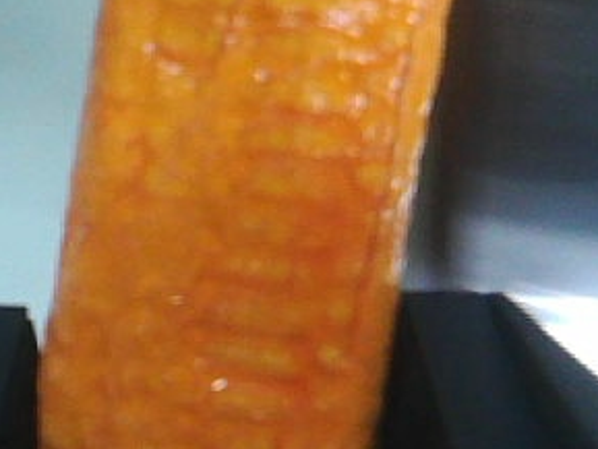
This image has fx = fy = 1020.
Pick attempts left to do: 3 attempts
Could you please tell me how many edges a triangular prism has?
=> A triangular prism has nine edges.
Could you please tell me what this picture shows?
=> It is a blurry close-up of a long, shiny orange object with a bumpy-looking texture, with black gripper parts at the bottom and pale and dark areas behind it.
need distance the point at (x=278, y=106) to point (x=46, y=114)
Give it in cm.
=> ~12.1 cm
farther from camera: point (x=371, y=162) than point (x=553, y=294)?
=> No
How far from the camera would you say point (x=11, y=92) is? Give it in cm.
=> ~20.4 cm
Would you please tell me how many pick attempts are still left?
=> There are 3 attempts left.
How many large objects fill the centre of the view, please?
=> Just one
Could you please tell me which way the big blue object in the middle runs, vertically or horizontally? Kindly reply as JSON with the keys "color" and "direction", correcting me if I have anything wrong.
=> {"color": "orange, not blue", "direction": "roughly vertical"}
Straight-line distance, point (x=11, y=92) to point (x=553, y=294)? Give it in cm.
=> ~11.1 cm
